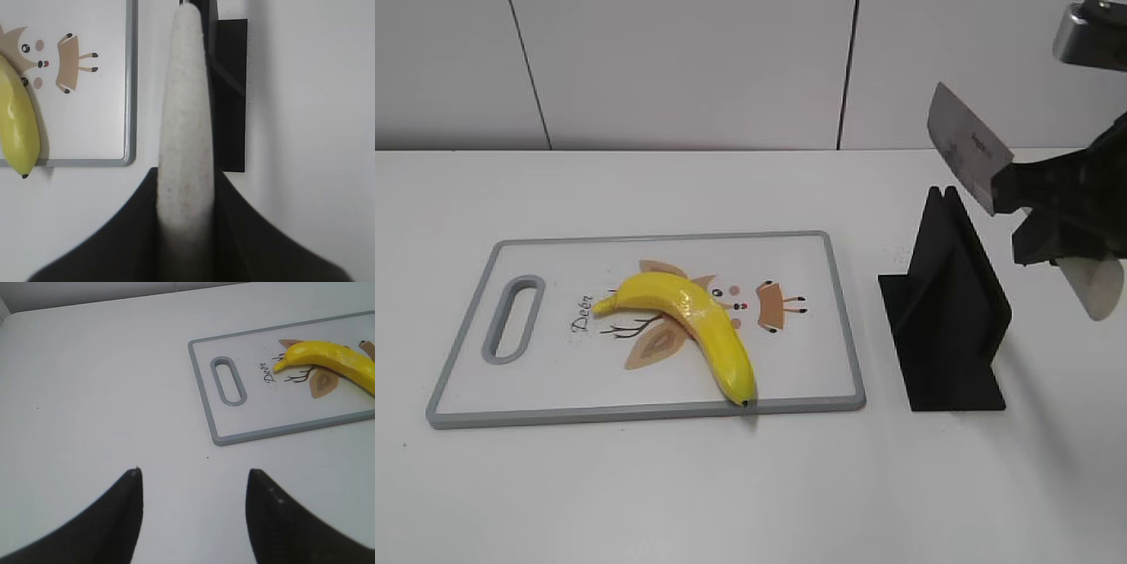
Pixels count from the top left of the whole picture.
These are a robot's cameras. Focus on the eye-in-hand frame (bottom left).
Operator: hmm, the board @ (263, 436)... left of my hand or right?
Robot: Easy: right.
